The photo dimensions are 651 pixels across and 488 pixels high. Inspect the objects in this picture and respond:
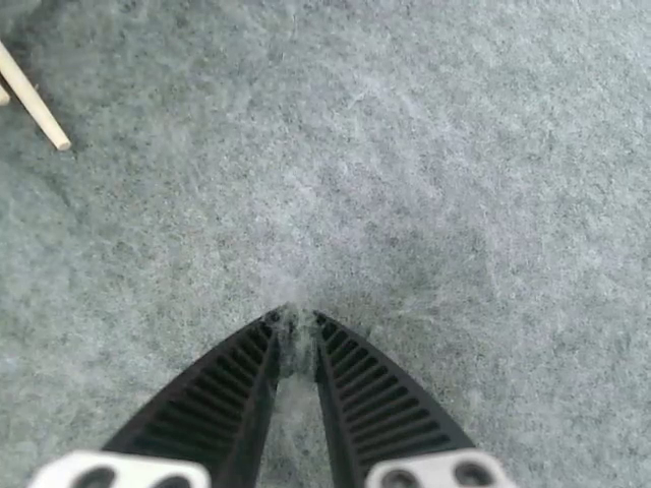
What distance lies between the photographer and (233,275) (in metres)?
0.160

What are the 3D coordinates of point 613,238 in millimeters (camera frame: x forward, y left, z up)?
(229, -139, 3)

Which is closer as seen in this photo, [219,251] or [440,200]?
[219,251]

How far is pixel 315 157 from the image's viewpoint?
0.185m

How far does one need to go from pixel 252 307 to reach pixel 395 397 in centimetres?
7.2

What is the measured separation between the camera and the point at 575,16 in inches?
10.63

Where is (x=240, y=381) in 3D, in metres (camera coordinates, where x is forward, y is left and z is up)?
(0.104, 0.021, -0.031)

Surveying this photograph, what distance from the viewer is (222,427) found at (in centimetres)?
9.1

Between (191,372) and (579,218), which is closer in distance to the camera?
(191,372)

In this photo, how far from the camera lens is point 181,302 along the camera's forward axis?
0.152m

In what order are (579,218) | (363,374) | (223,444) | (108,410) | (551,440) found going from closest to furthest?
(223,444), (363,374), (108,410), (551,440), (579,218)

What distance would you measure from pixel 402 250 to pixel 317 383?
0.076 metres

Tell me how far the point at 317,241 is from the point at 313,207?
0.045ft

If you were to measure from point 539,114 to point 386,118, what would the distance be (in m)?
0.090

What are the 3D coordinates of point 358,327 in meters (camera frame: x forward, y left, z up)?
(0.170, -0.009, -0.031)

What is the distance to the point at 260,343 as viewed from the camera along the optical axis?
0.124 m

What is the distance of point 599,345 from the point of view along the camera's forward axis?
8.12 inches

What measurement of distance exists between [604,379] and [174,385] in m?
0.187

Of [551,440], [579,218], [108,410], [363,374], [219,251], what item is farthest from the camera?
[579,218]

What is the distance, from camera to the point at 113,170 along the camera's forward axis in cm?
15.7

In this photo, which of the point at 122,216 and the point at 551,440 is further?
the point at 551,440

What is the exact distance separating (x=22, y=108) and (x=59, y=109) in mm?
11

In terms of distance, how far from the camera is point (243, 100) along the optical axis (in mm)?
181
